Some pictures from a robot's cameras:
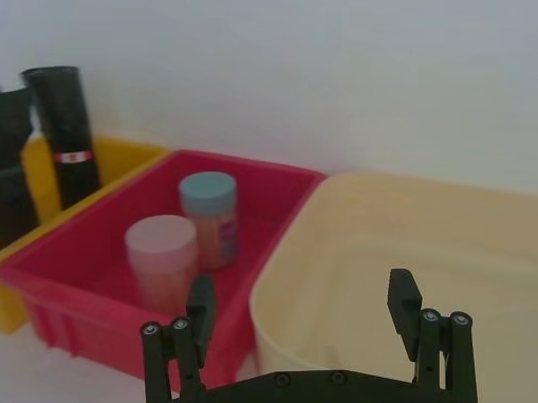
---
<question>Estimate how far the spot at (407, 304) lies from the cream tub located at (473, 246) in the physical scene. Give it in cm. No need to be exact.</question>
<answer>27 cm</answer>
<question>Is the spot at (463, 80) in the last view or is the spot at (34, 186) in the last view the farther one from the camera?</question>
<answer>The spot at (34, 186) in the last view</answer>
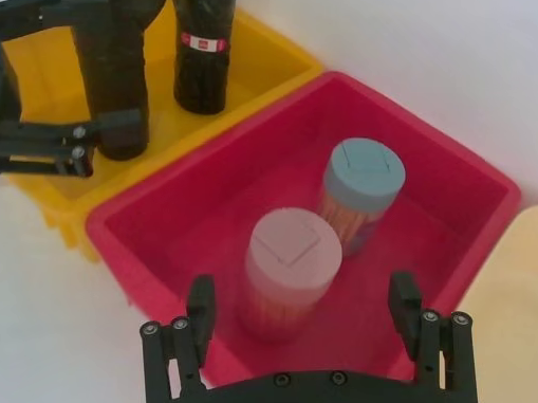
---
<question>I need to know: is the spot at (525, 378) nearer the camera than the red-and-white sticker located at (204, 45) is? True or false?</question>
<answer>True</answer>
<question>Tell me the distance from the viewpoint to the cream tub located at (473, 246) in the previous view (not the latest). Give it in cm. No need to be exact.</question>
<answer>39 cm</answer>
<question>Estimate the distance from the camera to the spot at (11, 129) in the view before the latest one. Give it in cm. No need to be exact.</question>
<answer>34 cm</answer>
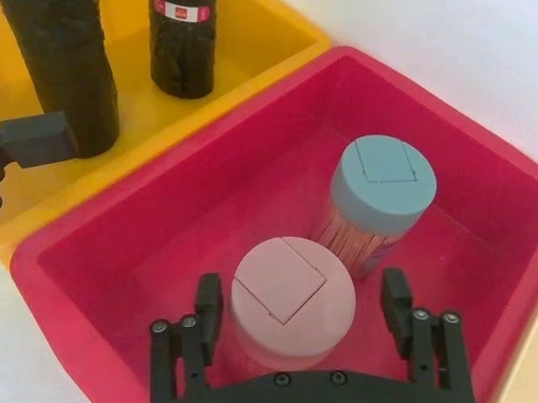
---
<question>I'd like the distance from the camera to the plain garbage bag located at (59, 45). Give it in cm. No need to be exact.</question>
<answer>21 cm</answer>
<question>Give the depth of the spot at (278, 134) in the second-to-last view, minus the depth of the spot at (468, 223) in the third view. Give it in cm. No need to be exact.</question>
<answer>4 cm</answer>
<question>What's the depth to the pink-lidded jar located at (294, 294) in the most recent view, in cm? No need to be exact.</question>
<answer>16 cm</answer>
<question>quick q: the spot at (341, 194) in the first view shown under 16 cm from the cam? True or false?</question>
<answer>False</answer>
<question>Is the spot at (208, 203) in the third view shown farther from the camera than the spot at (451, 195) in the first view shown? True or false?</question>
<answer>False</answer>
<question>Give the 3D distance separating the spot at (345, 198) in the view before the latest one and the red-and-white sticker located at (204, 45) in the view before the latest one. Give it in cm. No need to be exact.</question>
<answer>17 cm</answer>
